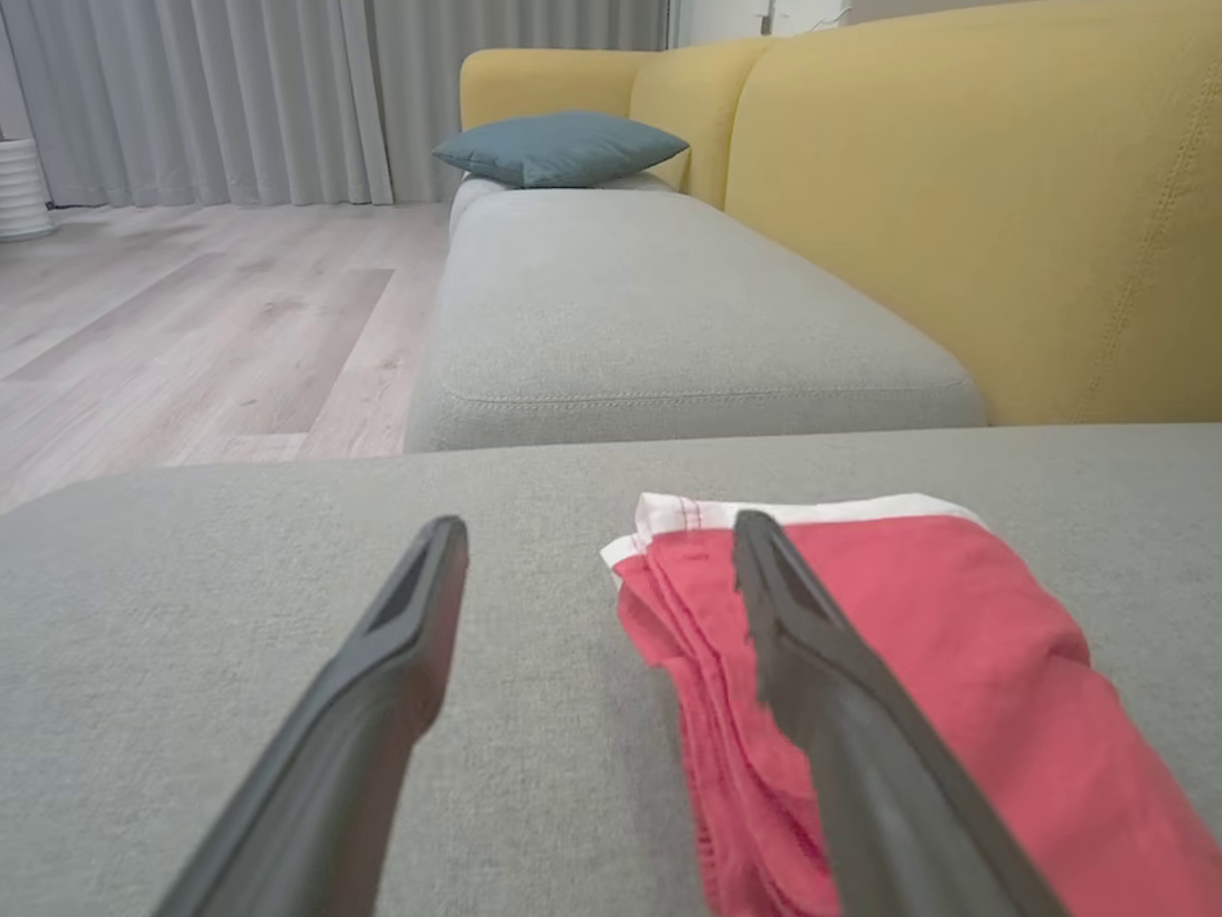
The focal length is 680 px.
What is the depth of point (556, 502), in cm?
36.4
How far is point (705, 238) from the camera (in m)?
1.051
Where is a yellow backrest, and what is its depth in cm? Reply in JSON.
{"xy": [1114, 179], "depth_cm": 55.0}
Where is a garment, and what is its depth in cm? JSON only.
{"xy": [979, 642], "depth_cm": 19.0}
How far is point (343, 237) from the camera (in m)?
2.704
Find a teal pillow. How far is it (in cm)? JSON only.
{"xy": [574, 147], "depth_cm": 156.9}
